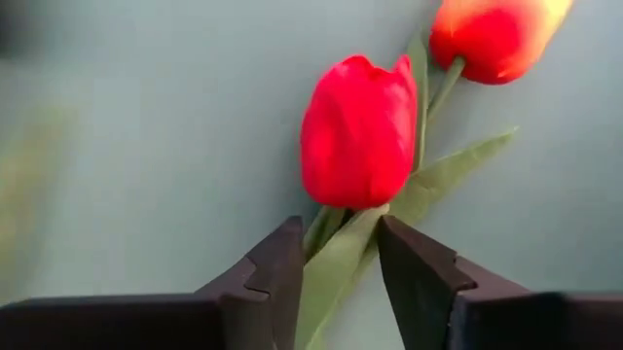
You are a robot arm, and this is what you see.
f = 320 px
**Give your best guess for how wide the red flower at pixel <357, 131> is.
Options: 0.107 metres | 0.032 metres | 0.058 metres**
0.032 metres

**What distance is there between the red flower at pixel <357, 131> and the orange flower at pixel <496, 32>?
Options: 0.080 metres | 0.051 metres**
0.051 metres

